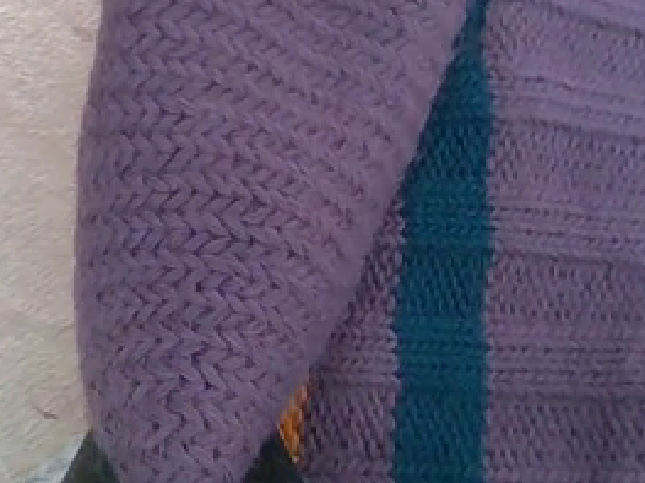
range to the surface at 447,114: 109 mm
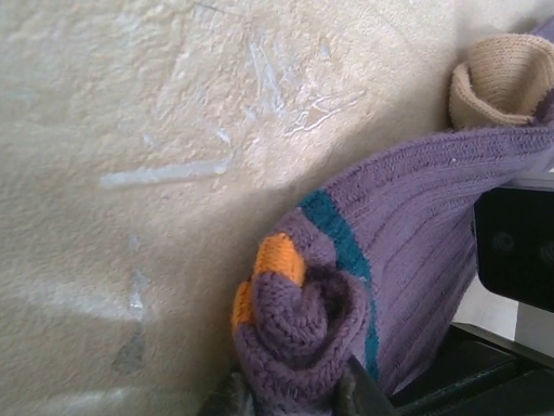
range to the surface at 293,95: 92 mm
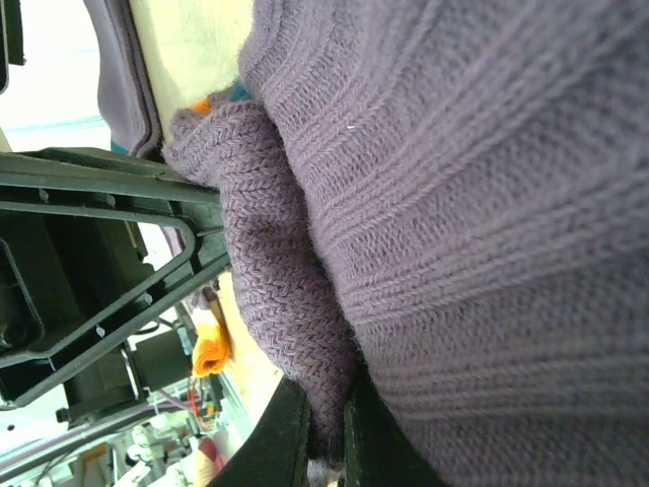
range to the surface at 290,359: 76 mm
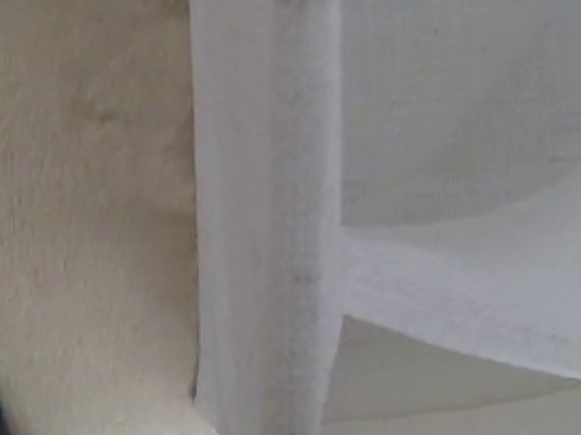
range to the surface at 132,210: 161 mm
